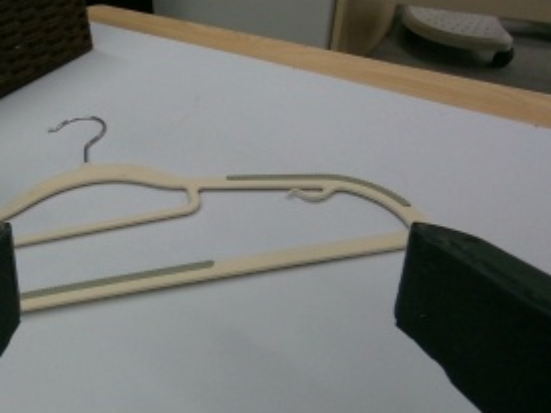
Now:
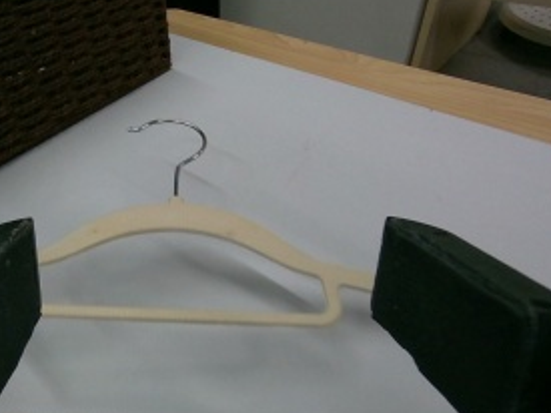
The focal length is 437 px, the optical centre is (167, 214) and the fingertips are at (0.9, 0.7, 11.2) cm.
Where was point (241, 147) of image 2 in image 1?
[146, 102]
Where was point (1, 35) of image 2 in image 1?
out of view
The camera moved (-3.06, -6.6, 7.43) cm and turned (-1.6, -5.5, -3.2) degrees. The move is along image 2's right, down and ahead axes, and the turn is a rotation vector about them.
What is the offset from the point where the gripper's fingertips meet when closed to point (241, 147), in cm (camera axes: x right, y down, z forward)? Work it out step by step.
In image 1: (146, 102)
Lens distortion: small
With the camera's turn undone = (146, 102) rotated by (1.6, 5.5, 3.2) degrees = (195, 89)
Disparity in y = 89 - 147 = -58 px
Pixels from centre = 89 - 214 = -125 px
Depth = (focal length * move down - pixels from centre * move ahead) / disparity = (437 * (-6.6) - (-125) * 7.43) / (-58) = (-2884.2 - (-928.75)) / (-58) = -1955.45 / (-58) = 33.7 cm
Right of the camera = (x - centre x) * depth / focal length = (241 - 167) * 33.7 / 437 = 5.7 cm
Down from the camera = (y - centre y) * depth / focal length = (147 - 214) * 33.7 / 437 = -5.2 cm
Offset = (right, down, depth) - fingertips = (5.7, -5.2, 33.7) - (0.9, 0.7, 11.2) = (4.8, -5.9, 22.5) cm
Is that point where the fingertips would close? no
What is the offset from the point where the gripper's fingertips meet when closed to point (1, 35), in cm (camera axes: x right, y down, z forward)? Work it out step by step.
In image 1: out of view, so can't triangulate
Depth: about 30.6 cm
Right of the camera = (x - centre x) * depth / focal length = (1 - 167) * 30.6 / 437 = -11.6 cm
Down from the camera = (y - centre y) * depth / focal length = (35 - 214) * 30.6 / 437 = -12.5 cm
Offset = (right, down, depth) - fingertips = (-11.6, -12.5, 30.6) - (0.9, 0.7, 11.2) = (-12.5, -13.2, 19.4) cm
Is that point where the fingertips would close? no
